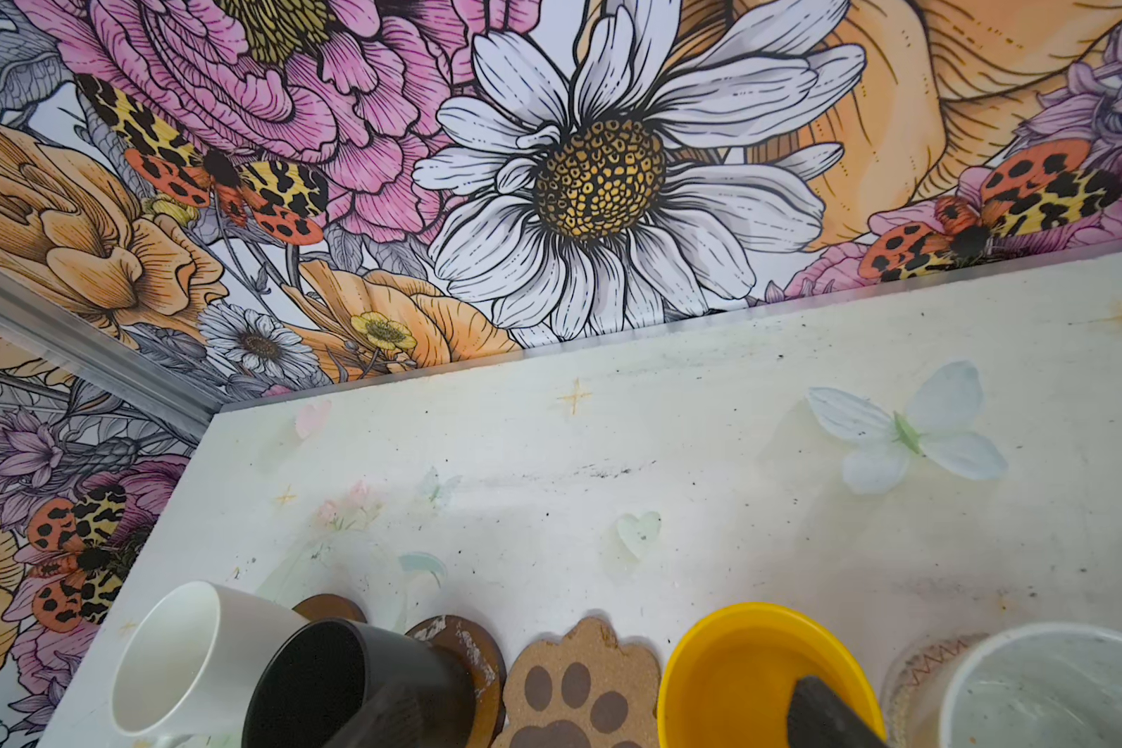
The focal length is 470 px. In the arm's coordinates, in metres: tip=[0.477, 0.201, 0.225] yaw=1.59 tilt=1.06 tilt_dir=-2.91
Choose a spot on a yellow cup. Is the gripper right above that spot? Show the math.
Yellow cup: pixel (738, 718)
Where the gripper would land: (727, 731)
Error right in the image: about 0.007 m
Error up in the image: about 0.006 m
Image right, in the arm's axes = (cos(yaw), sin(yaw)) = (cos(1.59), sin(1.59)) = (-0.019, 1.000)
Image up, in the arm's axes = (-sin(yaw), cos(yaw)) = (-1.000, -0.019)
Move = error right * image right + error up * image up = 0.007 * (-0.019, 1.000) + 0.006 * (-1.000, -0.019) = (-0.006, 0.007) m
New position = tip + move = (0.477, 0.201) + (-0.006, 0.007) = (0.471, 0.208) m
Length of the move = sqrt((-0.006)^2 + 0.007^2) = 0.009 m
Lined up (within 0.02 m)? 0.009 < 0.02, so yes
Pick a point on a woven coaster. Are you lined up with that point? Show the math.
Woven coaster: pixel (921, 660)
Where the gripper would land: (727, 731)
Error right in the image: about 0.104 m
Error up in the image: about 0.030 m
Image right, in the arm's axes = (cos(yaw), sin(yaw)) = (cos(1.59), sin(1.59)) = (-0.019, 1.000)
Image up, in the arm's axes = (-sin(yaw), cos(yaw)) = (-1.000, -0.019)
Move = error right * image right + error up * image up = 0.104 * (-0.019, 1.000) + 0.030 * (-1.000, -0.019) = (-0.032, 0.103) m
New position = tip + move = (0.477, 0.201) + (-0.032, 0.103) = (0.445, 0.304) m
Length of the move = sqrt((-0.032)^2 + 0.103^2) = 0.108 m
Lined up (within 0.02 m)? 0.108 >= 0.02, so no
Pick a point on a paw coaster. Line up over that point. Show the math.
Paw coaster: pixel (576, 725)
Where the gripper would land: (727, 731)
Error right in the image: about -0.091 m
Error up in the image: about 0.005 m
Image right, in the arm's axes = (cos(yaw), sin(yaw)) = (cos(1.59), sin(1.59)) = (-0.019, 1.000)
Image up, in the arm's axes = (-sin(yaw), cos(yaw)) = (-1.000, -0.019)
Move = error right * image right + error up * image up = -0.091 * (-0.019, 1.000) + 0.005 * (-1.000, -0.019) = (-0.003, -0.091) m
New position = tip + move = (0.477, 0.201) + (-0.003, -0.091) = (0.474, 0.110) m
Length of the move = sqrt((-0.003)^2 + (-0.091)^2) = 0.091 m
Lined up already (within 0.02 m)? 0.091 >= 0.02, so no
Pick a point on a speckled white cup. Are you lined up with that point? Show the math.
Speckled white cup: pixel (1111, 718)
Where the gripper would land: (727, 731)
Error right in the image: about 0.159 m
Error up in the image: about 0.003 m
Image right, in the arm's axes = (cos(yaw), sin(yaw)) = (cos(1.59), sin(1.59)) = (-0.019, 1.000)
Image up, in the arm's axes = (-sin(yaw), cos(yaw)) = (-1.000, -0.019)
Move = error right * image right + error up * image up = 0.159 * (-0.019, 1.000) + 0.003 * (-1.000, -0.019) = (-0.006, 0.159) m
New position = tip + move = (0.477, 0.201) + (-0.006, 0.159) = (0.471, 0.360) m
Length of the move = sqrt((-0.006)^2 + 0.159^2) = 0.159 m
Lined up (within 0.02 m)? 0.159 >= 0.02, so no
